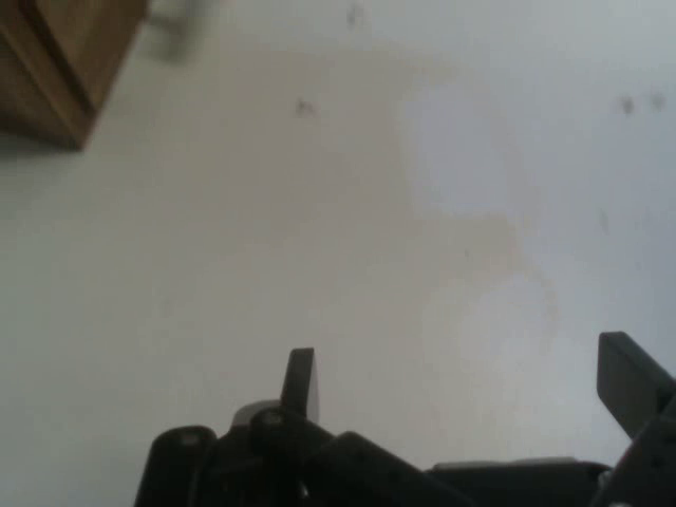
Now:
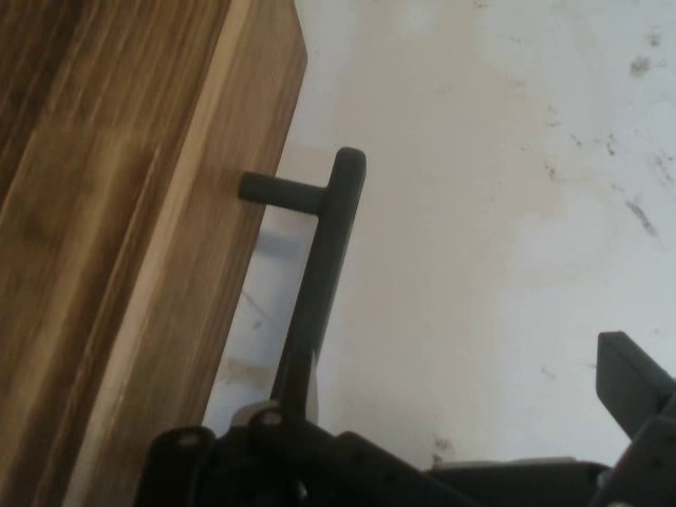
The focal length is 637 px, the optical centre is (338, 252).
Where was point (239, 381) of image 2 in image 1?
out of view
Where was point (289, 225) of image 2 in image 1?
out of view
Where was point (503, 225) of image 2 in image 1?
out of view
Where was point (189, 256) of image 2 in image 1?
out of view
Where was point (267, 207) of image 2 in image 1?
out of view
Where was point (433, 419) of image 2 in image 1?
out of view
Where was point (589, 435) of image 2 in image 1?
[474, 17]
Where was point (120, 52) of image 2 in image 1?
out of view
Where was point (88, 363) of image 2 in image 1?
out of view
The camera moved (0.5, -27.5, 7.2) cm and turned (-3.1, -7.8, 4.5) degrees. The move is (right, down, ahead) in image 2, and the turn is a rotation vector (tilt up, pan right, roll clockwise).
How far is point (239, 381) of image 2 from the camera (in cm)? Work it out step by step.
Same point in image 1: out of view, so can't triangulate
Depth by eye ≈ 34.5 cm
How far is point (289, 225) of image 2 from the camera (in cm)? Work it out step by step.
Same point in image 1: out of view, so can't triangulate
Depth by eye ≈ 36.8 cm
